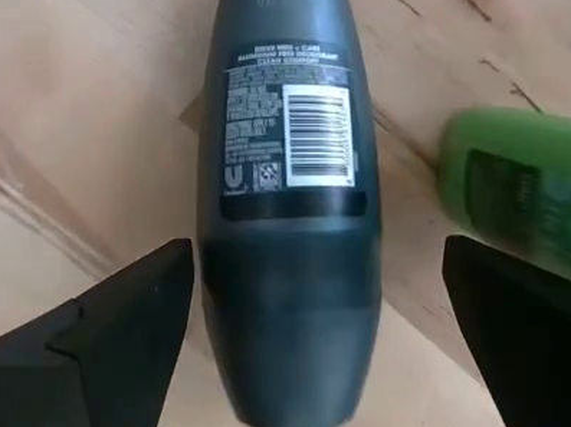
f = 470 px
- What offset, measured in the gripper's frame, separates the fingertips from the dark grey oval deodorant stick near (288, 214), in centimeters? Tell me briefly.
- Looks like 1.0 cm left, 1.3 cm up and 0.7 cm back.
